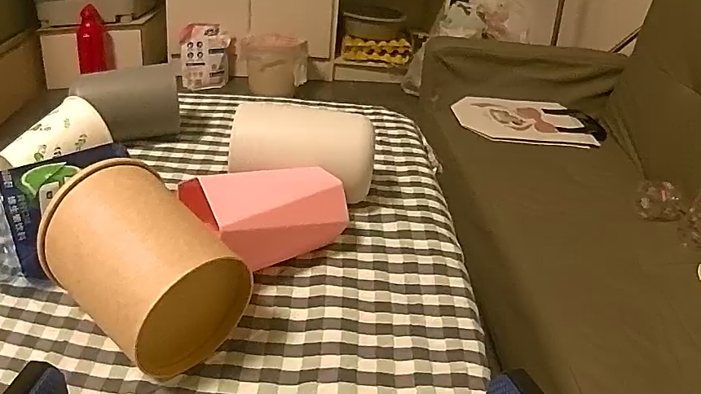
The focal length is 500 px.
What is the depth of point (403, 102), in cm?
191.1
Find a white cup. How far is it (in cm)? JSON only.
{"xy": [302, 148], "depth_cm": 34.7}
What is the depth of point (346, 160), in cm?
34.6
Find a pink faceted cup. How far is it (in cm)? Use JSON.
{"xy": [267, 216], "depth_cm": 28.5}
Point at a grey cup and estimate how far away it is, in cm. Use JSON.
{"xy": [128, 100], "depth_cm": 43.3}
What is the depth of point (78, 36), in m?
1.765
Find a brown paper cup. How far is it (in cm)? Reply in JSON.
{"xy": [139, 265], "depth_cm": 21.5}
